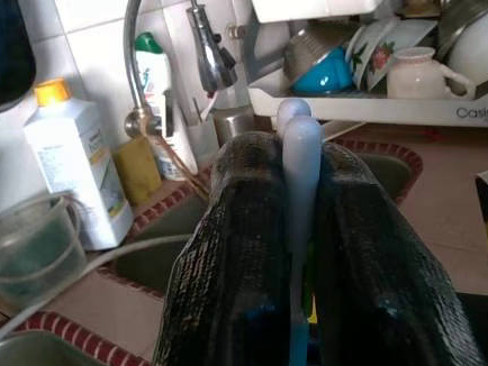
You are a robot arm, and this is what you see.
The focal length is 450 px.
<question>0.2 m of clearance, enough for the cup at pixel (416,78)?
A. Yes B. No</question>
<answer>A</answer>
